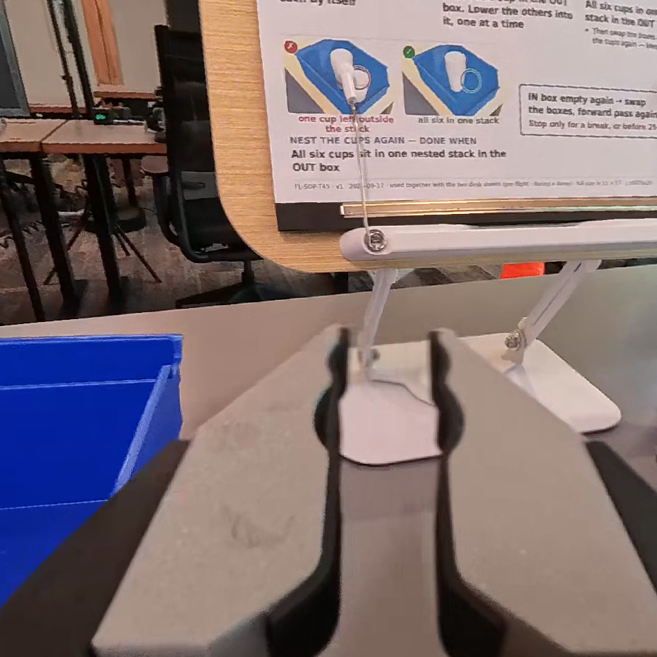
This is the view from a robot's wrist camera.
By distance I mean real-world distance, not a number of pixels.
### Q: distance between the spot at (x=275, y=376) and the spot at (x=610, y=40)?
Straight line: 33.6 centimetres.

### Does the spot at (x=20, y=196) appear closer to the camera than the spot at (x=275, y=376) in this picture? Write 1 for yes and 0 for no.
0

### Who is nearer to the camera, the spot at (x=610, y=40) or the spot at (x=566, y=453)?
The closer one is the spot at (x=566, y=453).

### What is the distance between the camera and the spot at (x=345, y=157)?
Close to 31.2 centimetres.

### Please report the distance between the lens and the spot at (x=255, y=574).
7.0 centimetres, roughly.

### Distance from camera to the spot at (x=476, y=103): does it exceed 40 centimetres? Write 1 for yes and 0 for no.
0

